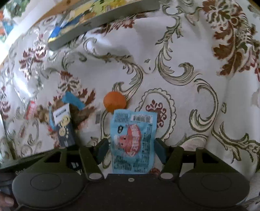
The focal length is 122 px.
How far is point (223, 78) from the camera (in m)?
0.130
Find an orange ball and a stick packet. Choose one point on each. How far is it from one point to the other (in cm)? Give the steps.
Orange ball: at (115, 102), depth ≈ 18.9 cm
Stick packet: at (64, 128), depth ≈ 19.4 cm
Difference across the image ≈ 10.5 cm
Depth difference = 19.4 - 18.9 = 0.5 cm
Straight-line distance = sqrt(difference across the image^2 + depth difference^2) = sqrt(10.5^2 + 0.5^2) = 10.5 cm
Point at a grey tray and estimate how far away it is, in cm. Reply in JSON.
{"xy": [101, 19], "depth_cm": 22.7}
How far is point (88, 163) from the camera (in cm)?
6.8
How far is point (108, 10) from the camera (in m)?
0.205
